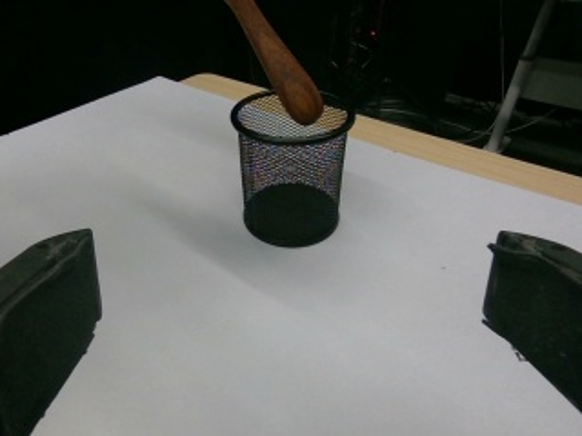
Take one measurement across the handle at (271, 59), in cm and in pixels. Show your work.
True size ≈ 1.9 cm
Edge pixels: (262, 65), (287, 50)
Size in the image = √((287 − 262)² + (65 − 50)²) = 29 px
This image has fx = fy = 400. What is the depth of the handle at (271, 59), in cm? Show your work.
Depth = focal length × true size ÷ size in the image = 400 × 1.9 ÷ 29 = 26.2 cm
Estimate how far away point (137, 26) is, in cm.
92.2
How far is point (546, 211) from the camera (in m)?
0.336
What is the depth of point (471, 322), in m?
0.254
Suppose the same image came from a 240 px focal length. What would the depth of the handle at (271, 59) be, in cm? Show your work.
Depth = focal length × true size ÷ size in the image = 240 × 1.9 ÷ 29 = 15.7 cm
